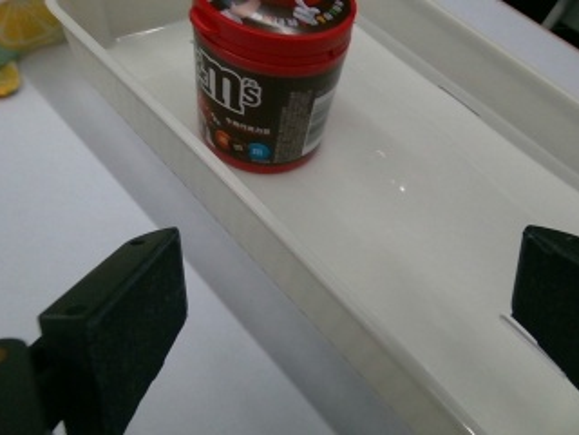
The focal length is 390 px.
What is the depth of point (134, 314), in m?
0.069
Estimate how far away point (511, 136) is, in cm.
25.6
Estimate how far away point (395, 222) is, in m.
0.199
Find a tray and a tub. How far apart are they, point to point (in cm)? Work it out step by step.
Tray: pixel (203, 182), depth ≈ 16.4 cm
Tub: pixel (270, 82), depth ≈ 15.1 cm
Difference in the image plane ≈ 4.7 cm
Depth difference = 16.4 - 15.1 = 1.3 cm
Straight-line distance = √(difference in the image plane² + depth difference²) = √(4.7² + 1.3²) = 4.9 cm
